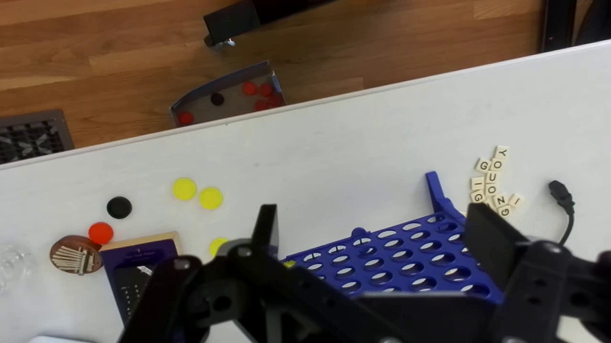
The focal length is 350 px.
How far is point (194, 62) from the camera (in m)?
1.063
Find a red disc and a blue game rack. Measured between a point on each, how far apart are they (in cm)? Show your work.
Red disc: pixel (100, 230), depth ≈ 50.3 cm
Blue game rack: pixel (408, 257), depth ≈ 39.5 cm
Gap in the image plane ≈ 41.1 cm
Depth gap = 50.3 − 39.5 = 10.8 cm
Distance = √(gap in the image plane² + depth gap²) = √(41.1² + 10.8²) = 42.5 cm
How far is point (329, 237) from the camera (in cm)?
53.5
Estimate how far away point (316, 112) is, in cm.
48.8
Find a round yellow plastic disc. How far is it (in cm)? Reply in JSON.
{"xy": [211, 196], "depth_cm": 50.4}
